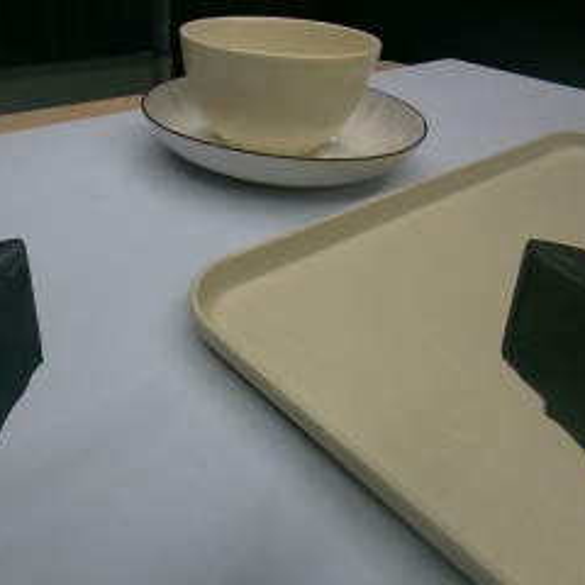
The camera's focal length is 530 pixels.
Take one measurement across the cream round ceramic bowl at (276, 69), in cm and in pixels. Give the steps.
True size ≈ 10.0 cm
Edge pixels: (191, 86), (364, 86)
Size in pixels = 364 − 191 = 173 px
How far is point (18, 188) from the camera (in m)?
0.29
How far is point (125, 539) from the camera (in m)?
0.13
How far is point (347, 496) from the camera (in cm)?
14.7
